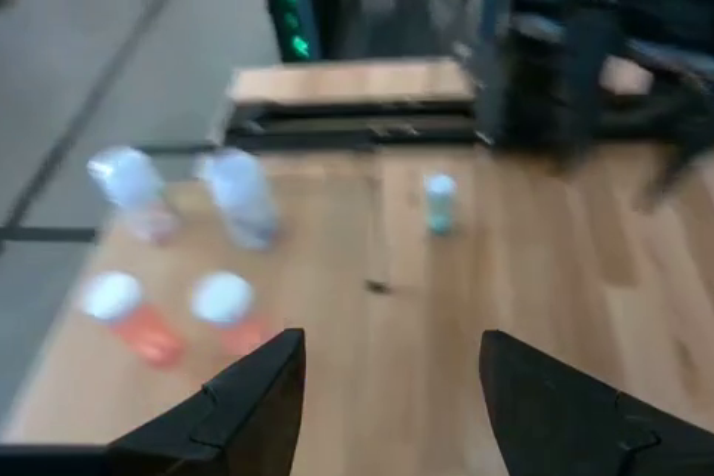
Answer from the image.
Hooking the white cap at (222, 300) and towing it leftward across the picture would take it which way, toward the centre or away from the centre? Away from the centre.
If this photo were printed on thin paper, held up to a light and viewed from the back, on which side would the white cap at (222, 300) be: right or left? Right.
